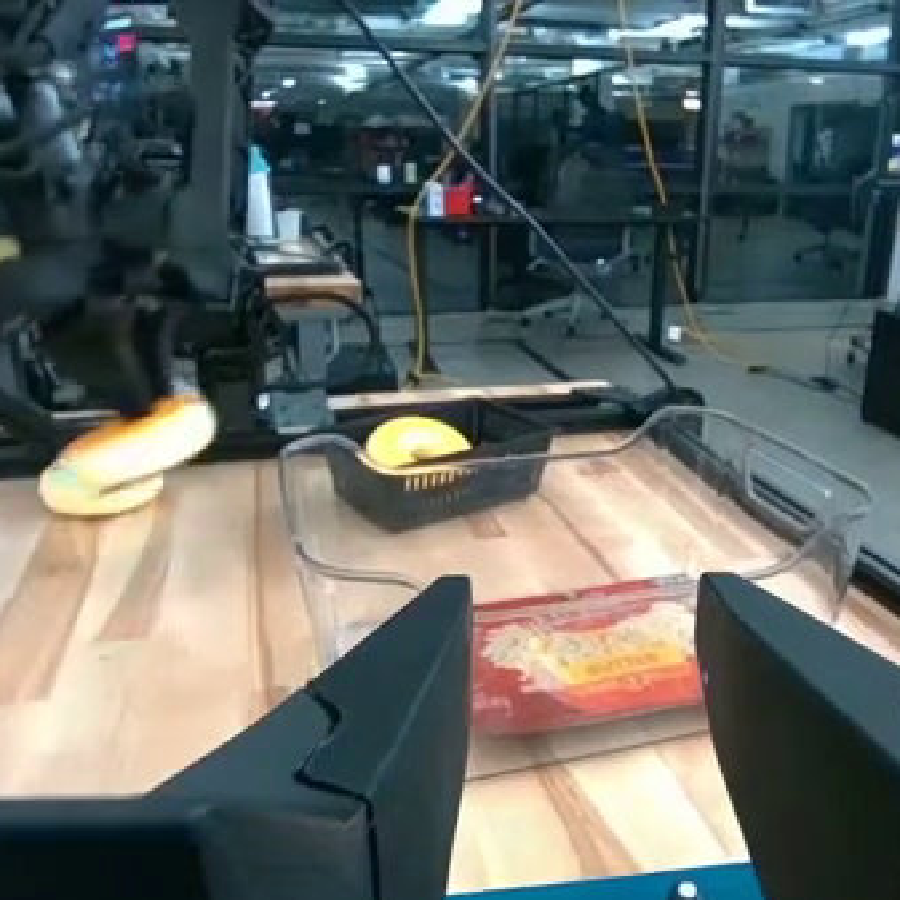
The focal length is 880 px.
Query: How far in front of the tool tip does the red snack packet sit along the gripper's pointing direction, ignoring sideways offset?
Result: Approximately 26.0 centimetres.
